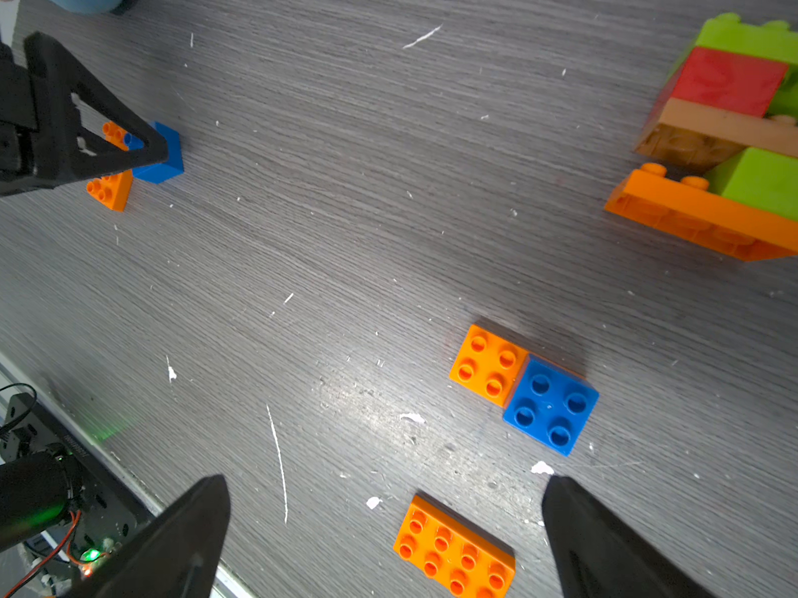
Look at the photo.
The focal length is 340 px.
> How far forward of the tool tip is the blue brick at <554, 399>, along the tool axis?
6 centimetres
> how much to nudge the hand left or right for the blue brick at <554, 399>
right: 7 centimetres
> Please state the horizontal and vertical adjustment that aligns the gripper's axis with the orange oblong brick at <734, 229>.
right: 13 centimetres / up: 5 centimetres
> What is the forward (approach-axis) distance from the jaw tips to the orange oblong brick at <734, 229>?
6 centimetres
